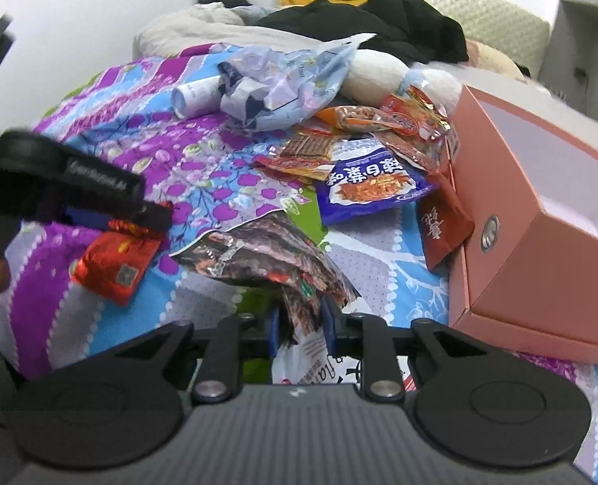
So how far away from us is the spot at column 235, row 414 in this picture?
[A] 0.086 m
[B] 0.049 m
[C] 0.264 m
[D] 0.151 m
[B] 0.049 m

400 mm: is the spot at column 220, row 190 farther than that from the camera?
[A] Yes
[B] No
[B] No

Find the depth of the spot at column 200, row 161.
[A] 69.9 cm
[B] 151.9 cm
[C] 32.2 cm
[C] 32.2 cm

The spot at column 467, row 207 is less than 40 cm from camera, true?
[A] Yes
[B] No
[A] Yes

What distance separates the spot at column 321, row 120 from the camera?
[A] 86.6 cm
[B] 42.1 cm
[B] 42.1 cm

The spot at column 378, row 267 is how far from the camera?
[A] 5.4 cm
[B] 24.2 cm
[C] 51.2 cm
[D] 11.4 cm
[B] 24.2 cm

